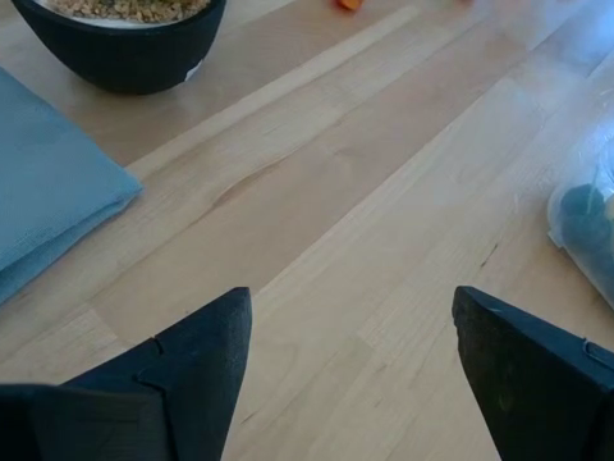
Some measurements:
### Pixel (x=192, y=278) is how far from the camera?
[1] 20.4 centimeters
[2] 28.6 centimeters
1

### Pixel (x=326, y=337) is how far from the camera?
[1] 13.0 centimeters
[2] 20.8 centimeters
2

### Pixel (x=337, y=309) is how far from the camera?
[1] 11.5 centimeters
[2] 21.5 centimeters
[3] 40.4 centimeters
2

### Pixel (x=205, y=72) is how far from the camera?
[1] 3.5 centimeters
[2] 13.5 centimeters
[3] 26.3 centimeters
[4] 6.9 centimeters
3

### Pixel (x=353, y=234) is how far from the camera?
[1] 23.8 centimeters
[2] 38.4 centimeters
1

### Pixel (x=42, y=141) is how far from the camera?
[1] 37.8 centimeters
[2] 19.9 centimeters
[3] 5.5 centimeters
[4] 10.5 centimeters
2

